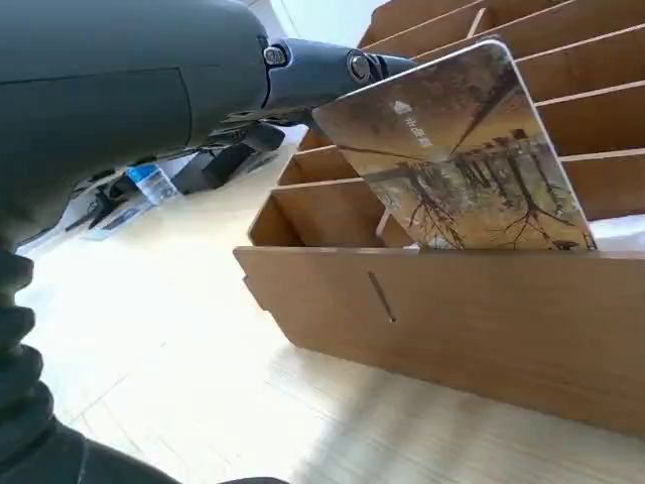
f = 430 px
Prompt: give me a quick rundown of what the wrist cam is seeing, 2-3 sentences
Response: A dark gripper is at a flat, round-cornered card printed with an autumn tree scene, next to a brown wooden organizer with several divided compartments. The organizer is over a pale, brightly lit floor. Some dark items and a clear and blue item are in the background on the left.

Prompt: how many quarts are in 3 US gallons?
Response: There are 12 quarts in 3 US gallons.

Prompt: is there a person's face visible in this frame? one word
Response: No

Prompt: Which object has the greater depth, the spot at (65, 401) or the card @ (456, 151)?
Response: The spot at (65, 401)

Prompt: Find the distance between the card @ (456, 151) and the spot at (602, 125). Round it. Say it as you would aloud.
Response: Six centimetres

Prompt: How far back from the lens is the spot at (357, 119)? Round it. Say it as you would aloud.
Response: Eleven centimetres

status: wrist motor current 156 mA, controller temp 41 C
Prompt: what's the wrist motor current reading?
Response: 156 mA

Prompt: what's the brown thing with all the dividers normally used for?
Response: It's normally used for sorting and storing items in separate compartments.

